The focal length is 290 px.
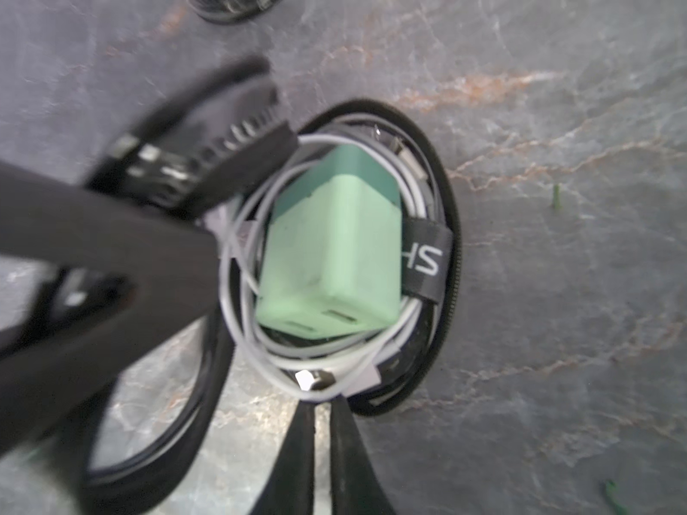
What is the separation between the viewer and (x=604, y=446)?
97 mm

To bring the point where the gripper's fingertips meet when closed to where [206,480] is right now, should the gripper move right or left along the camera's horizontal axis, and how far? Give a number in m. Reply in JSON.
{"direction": "left", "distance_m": 0.052}

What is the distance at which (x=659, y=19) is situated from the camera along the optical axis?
0.10 meters

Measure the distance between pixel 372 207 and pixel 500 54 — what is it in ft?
0.27

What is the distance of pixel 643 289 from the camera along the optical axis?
0.10 meters

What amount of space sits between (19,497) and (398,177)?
0.25 m

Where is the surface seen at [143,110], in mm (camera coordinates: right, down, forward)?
(-112, -77, 150)

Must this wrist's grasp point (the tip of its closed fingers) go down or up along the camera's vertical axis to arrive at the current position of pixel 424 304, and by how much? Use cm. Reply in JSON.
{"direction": "up", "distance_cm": 3.3}

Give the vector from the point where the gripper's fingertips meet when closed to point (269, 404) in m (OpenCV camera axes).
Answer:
(-0.023, 0.009, 0.024)

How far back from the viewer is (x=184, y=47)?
0.15 m

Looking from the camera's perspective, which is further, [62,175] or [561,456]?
[62,175]

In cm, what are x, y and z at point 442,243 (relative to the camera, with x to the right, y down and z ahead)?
(3.3, -0.4, 10.0)

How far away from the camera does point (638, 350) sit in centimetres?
9.7

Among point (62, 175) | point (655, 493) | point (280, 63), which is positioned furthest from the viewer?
point (62, 175)

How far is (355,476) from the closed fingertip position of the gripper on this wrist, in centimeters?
3.1

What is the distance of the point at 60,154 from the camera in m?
0.16

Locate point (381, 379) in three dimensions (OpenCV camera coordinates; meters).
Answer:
(0.014, 0.041, 0.108)

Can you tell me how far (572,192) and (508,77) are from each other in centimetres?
4.6

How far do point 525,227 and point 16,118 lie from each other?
0.30 metres

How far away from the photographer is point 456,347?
10.8 cm

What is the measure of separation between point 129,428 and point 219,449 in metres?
0.05

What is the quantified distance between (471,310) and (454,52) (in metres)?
0.09

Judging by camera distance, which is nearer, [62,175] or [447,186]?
[447,186]

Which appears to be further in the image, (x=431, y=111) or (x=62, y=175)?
(x=62, y=175)

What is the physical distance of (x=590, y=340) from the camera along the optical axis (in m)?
0.10

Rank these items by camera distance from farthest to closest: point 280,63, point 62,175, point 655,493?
point 62,175
point 280,63
point 655,493

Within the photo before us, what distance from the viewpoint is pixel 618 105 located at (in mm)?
104
